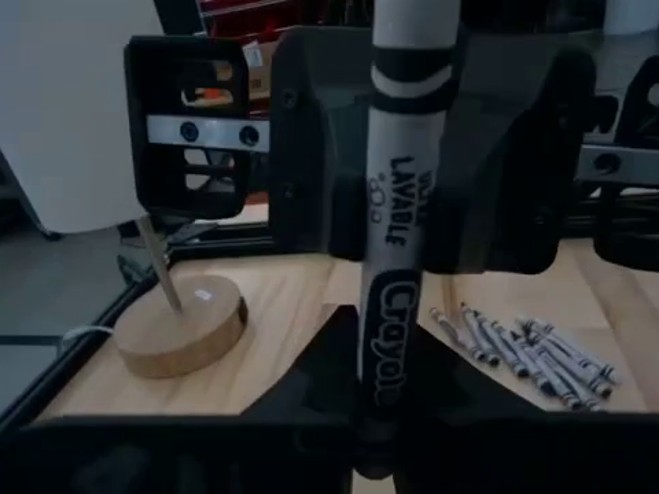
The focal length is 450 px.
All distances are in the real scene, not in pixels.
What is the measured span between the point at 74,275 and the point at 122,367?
8.354 feet

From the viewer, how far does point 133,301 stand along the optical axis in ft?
1.81

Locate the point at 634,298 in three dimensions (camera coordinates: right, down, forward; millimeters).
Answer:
(292, 49, 420)

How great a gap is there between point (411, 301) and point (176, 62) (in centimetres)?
11.9

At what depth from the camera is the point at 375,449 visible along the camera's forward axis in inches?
3.11

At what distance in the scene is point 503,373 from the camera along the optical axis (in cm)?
36.7

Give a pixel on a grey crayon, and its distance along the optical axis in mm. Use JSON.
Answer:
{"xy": [385, 276], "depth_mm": 64}

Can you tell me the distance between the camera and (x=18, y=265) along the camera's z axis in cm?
292.5

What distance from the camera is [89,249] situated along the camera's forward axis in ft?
9.74

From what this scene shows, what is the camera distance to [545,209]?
0.11m

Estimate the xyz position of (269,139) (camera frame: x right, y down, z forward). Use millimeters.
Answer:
(-16, -29, 120)

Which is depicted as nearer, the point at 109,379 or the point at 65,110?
the point at 65,110

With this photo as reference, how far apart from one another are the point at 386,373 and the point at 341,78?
0.214 feet

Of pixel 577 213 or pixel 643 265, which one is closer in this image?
pixel 643 265

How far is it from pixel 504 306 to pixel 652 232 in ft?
1.09

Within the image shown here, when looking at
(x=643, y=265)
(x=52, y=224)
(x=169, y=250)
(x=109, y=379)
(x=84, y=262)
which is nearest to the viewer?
(x=643, y=265)

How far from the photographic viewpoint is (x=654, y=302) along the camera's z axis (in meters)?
0.41

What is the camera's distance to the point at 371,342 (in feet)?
0.23
